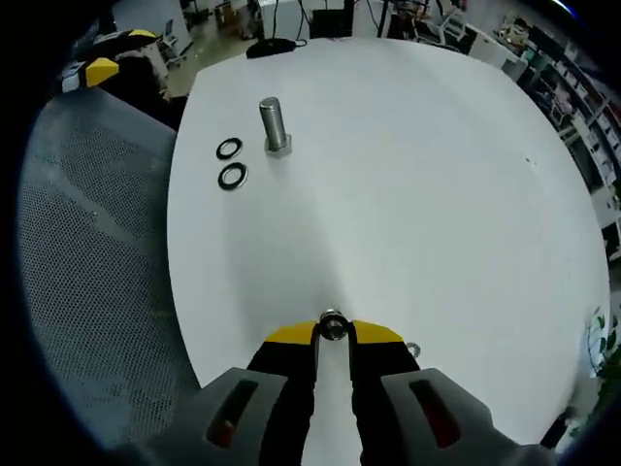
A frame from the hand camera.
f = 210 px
If you measured straight from the spot at (350,274) to the washer at (333,325) with a ruler, what would you get, in cm? Tell me briefly.
I'd say 6.1cm.
If you measured straight from the spot at (280,268) to the spot at (475,345) with a ruler, what would you get, in cm? Tell me briefly.
I'd say 22.1cm.
If you measured straight from the spot at (208,306) to the bolt at (273,126) with a ruler, what would you get, in cm? Tell me briefly.
I'd say 18.4cm.
If you measured straight from the spot at (387,174) to the spot at (201,183) with a ruler, what would you get, in cm? Tell me briefly.
I'd say 21.5cm.
How far into the scene is the washer at (333,325), counting from the camera, in cm? Tell me briefly.
Its depth is about 12.2cm.
Give the depth of the spot at (350,274) relative to the camera. Use cm. Tell me briefly.
Approximately 17.6cm.
